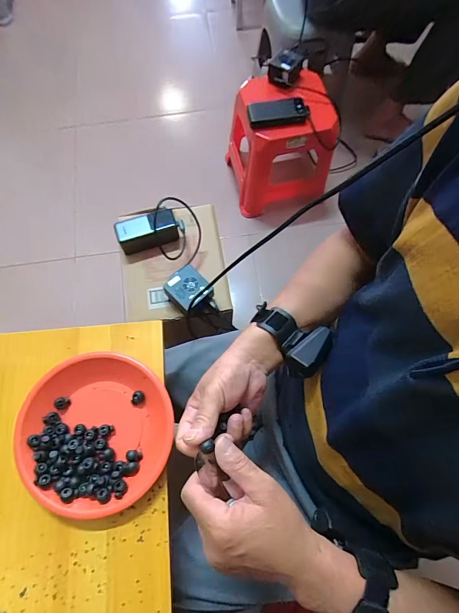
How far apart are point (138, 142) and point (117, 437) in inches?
50.52

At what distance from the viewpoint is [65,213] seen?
5.712ft

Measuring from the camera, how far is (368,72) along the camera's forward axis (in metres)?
1.129

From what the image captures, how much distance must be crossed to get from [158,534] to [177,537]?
12.2 cm

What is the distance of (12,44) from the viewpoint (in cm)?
142.4

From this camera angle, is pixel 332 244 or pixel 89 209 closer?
pixel 332 244

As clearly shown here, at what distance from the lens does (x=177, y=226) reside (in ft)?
2.267

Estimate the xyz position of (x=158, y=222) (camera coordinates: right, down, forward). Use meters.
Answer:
(-0.150, -0.171, 0.680)

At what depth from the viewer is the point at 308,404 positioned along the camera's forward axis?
37.5 cm

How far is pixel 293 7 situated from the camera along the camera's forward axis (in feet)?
3.496

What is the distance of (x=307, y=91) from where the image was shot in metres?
0.875

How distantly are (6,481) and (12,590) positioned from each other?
4.74 inches

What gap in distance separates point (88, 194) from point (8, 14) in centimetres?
68.1

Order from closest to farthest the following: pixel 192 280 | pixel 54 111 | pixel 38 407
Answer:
pixel 38 407, pixel 192 280, pixel 54 111

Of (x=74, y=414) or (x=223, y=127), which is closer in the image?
(x=74, y=414)

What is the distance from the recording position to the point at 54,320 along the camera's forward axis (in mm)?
1493

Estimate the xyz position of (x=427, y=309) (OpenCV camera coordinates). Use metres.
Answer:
(0.144, 0.004, 0.238)

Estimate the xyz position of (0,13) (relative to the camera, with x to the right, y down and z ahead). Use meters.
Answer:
(-0.896, -1.127, 1.338)

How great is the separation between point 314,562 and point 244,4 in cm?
168.4

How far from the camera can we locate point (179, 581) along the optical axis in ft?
1.356

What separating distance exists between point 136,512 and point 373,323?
352 mm

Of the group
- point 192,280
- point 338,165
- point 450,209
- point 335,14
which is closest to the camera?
point 450,209

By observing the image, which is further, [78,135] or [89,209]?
[89,209]
